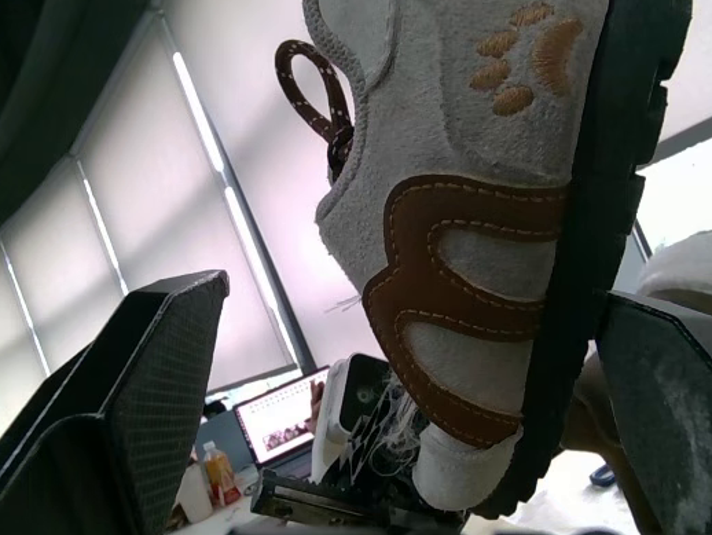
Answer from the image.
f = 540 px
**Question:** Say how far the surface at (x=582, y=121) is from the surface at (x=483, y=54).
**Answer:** Roughly 1.9 cm.

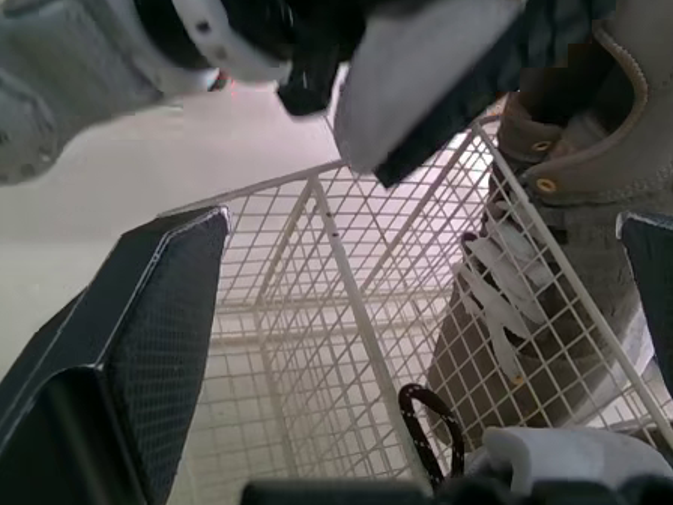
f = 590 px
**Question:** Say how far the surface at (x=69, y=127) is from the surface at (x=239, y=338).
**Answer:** Roughly 17.9 cm.

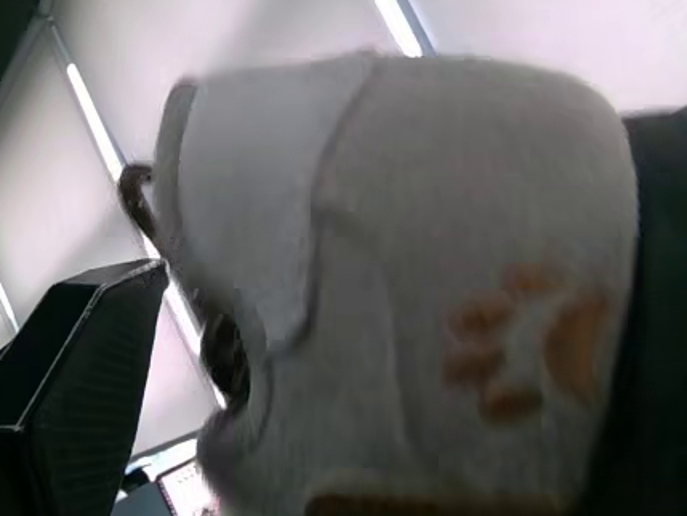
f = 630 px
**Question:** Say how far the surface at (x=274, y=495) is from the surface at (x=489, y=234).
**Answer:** Roughly 3.6 cm.

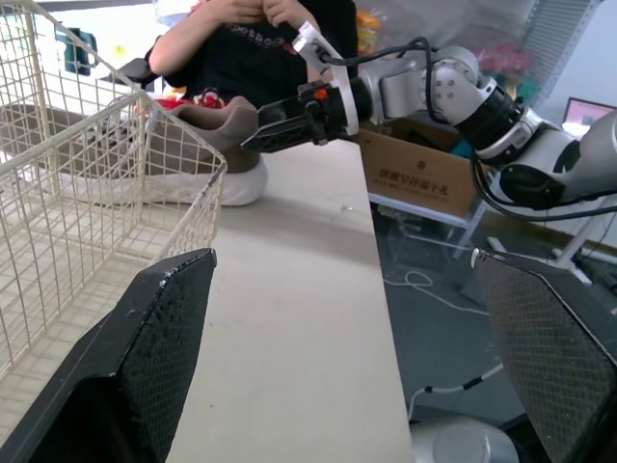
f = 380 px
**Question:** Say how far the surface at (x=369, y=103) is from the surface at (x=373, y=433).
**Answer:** Roughly 30.3 cm.

